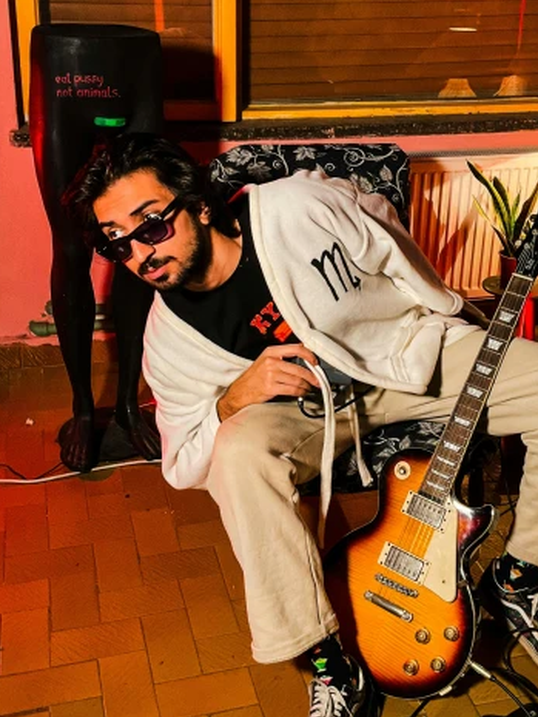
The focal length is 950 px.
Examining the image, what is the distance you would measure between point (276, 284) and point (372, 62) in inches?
64.7

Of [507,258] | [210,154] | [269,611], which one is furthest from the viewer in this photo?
[210,154]

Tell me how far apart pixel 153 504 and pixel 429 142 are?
1650 millimetres

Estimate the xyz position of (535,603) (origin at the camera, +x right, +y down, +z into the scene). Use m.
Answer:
(0.59, 0.54, 2.14)

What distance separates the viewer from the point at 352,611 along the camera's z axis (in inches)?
77.8

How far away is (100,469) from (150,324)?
0.86 metres

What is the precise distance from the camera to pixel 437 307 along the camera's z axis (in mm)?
2184

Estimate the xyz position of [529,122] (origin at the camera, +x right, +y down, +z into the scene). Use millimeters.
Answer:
(964, -872, 3430)

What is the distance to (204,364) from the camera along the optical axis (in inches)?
79.7

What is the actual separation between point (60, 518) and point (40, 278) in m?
0.96

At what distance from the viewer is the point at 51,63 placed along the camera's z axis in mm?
2405

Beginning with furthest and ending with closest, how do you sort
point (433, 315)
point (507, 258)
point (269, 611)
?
point (507, 258) → point (433, 315) → point (269, 611)

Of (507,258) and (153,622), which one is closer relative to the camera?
(153,622)

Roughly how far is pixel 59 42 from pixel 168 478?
1.16m

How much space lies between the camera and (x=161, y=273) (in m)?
1.94

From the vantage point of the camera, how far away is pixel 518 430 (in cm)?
206

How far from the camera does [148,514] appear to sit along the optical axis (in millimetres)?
2637

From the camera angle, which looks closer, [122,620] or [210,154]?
[122,620]

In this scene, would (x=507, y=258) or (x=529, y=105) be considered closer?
(x=507, y=258)

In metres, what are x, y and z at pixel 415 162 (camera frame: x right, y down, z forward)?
(0.52, -0.70, 3.34)

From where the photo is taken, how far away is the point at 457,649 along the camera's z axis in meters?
1.88

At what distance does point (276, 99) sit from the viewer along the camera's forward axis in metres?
3.29

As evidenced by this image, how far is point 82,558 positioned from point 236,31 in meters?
1.75
